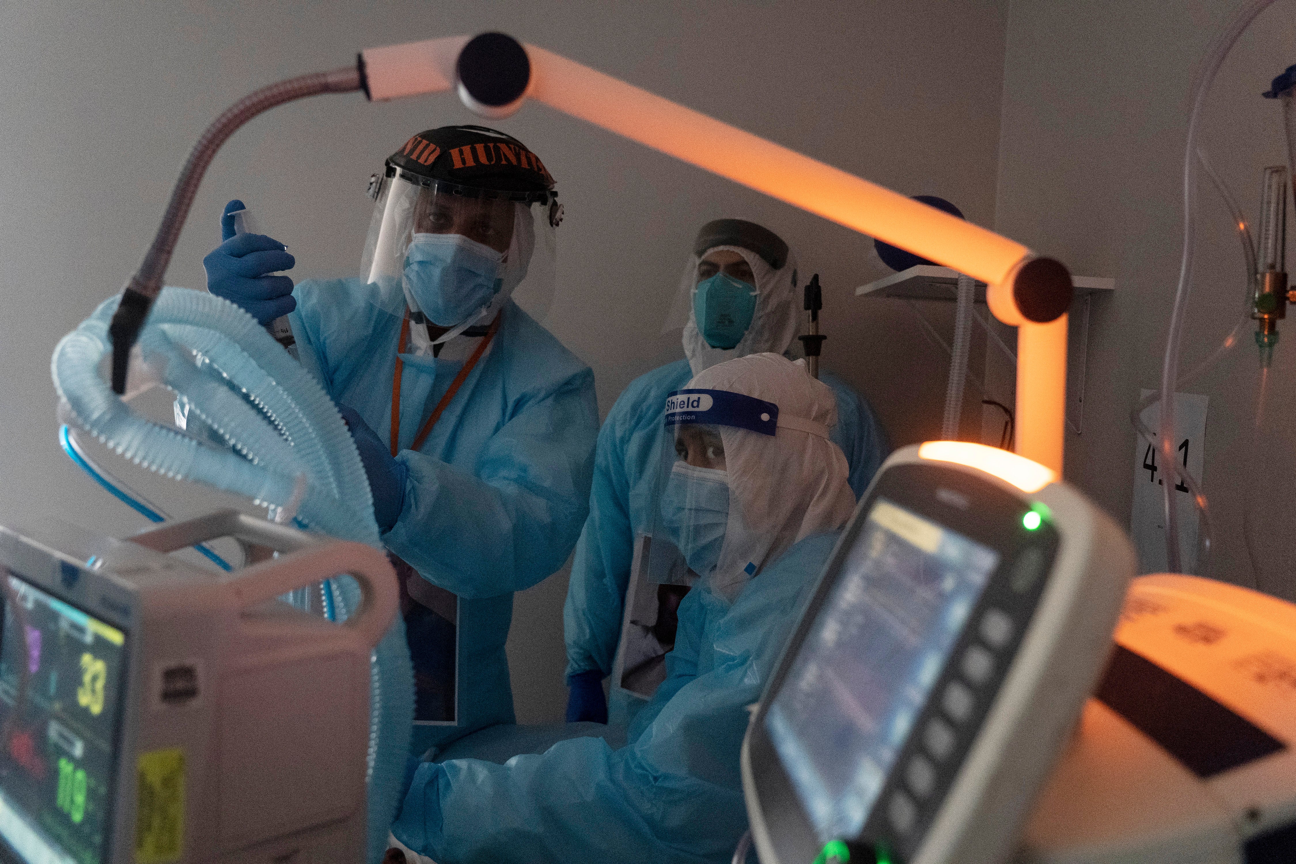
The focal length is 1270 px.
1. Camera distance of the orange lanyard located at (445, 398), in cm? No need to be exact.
approximately 168 centimetres
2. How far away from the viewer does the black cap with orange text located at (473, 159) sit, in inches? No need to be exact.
approximately 63 inches
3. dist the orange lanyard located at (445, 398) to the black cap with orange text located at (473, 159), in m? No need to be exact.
approximately 0.31 metres
